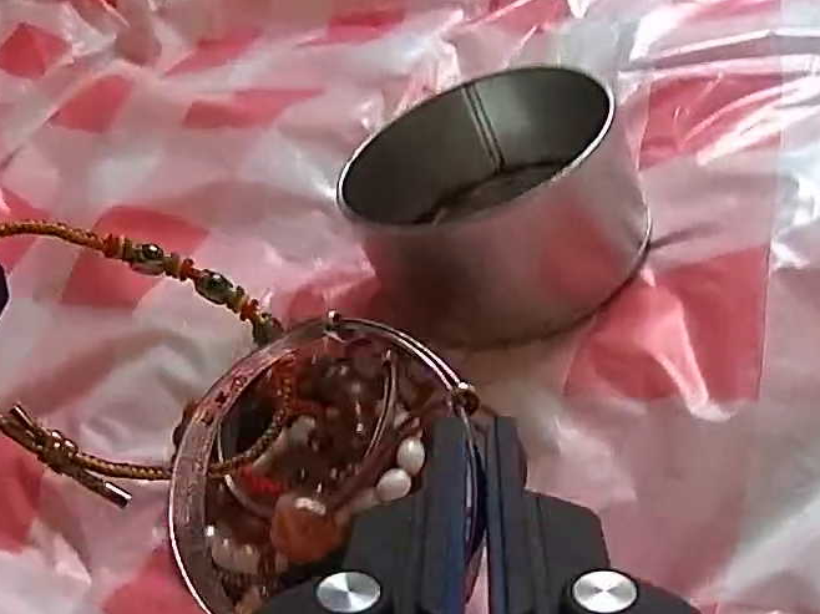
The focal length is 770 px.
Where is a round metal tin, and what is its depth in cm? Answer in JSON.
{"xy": [497, 219], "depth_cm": 22.0}
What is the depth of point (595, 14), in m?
0.386
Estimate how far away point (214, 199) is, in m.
0.325
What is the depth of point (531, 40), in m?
0.381
